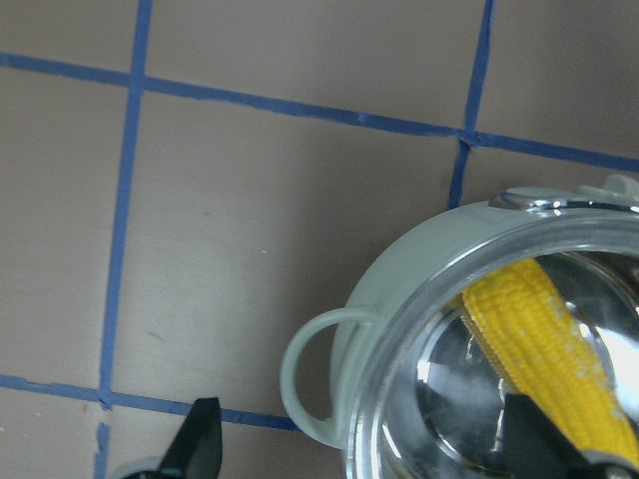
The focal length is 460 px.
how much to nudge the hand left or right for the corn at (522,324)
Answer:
Probably 11.2 cm to the right.
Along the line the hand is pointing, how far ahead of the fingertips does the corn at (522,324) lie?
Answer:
13.0 cm along the approach axis.
